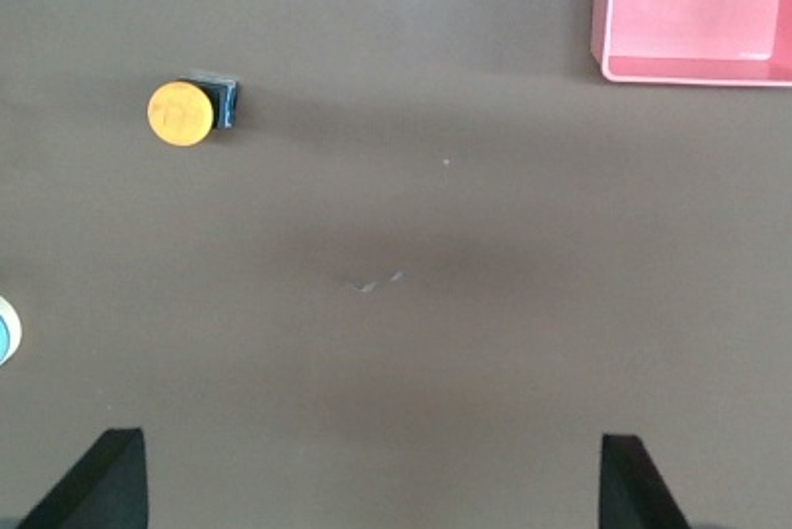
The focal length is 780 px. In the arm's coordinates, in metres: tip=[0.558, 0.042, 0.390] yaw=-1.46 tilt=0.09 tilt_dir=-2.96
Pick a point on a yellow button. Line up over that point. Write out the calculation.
Yellow button: at (180, 110)
Where the gripper would land: (407, 143)
Gap right in the picture: about -0.136 m
Gap up in the picture: about 0.035 m
Picture right, in the arm's axes = (cos(yaw), sin(yaw)) = (cos(-1.46), sin(-1.46)) = (0.111, -0.994)
Picture up, in the arm's axes = (-sin(yaw), cos(yaw)) = (0.994, 0.111)
Move = gap right * picture right + gap up * picture up = -0.136 * (0.111, -0.994) + 0.035 * (0.994, 0.111) = (0.020, 0.139) m
Target = tip + move = (0.558, 0.042) + (0.020, 0.139) = (0.578, 0.181) m
Length of the move = sqrt(0.020^2 + 0.139^2) = 0.140 m
Lined up before moving (within 0.02 m)? 0.140 >= 0.02, so no
